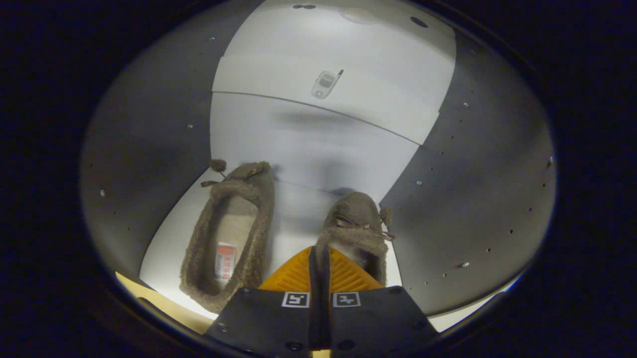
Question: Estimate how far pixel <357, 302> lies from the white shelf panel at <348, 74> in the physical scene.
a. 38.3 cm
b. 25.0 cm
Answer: b

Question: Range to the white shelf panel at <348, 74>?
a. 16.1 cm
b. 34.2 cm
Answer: a

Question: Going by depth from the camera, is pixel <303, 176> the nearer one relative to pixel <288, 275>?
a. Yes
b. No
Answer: b

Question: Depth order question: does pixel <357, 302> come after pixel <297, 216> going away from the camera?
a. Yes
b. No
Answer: b

